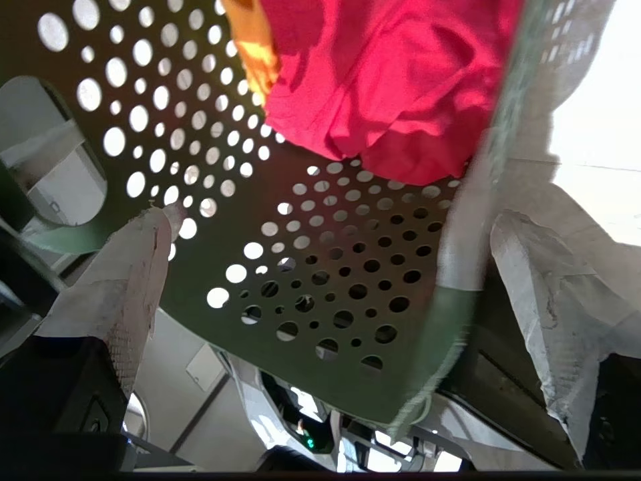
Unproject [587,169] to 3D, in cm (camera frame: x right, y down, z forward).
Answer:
(25.6, -6.8, 42.6)

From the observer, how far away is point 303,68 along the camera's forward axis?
327 millimetres

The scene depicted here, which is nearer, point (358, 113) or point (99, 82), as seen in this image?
point (99, 82)

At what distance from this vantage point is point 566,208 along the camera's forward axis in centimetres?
46.7

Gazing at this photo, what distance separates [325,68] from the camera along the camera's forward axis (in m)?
0.326

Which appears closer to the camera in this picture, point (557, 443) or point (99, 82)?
point (99, 82)

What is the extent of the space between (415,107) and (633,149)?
22.2cm

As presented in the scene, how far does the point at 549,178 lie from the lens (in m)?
0.452

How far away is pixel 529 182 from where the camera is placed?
0.465 meters

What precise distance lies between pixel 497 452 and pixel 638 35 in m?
0.355

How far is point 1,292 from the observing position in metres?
0.201

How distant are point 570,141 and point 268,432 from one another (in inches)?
25.29

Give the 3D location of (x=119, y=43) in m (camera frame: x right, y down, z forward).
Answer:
(-0.117, -0.114, 0.242)

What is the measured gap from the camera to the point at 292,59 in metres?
0.323

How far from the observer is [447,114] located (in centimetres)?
32.1

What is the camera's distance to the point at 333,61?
1.054 ft

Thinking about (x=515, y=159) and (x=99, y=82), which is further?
(x=515, y=159)

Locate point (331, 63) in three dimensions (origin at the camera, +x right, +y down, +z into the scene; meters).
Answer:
(0.008, -0.133, 0.323)

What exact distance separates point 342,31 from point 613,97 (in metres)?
0.241

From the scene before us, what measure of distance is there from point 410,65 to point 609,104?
20.2cm

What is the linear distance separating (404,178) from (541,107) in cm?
14.7
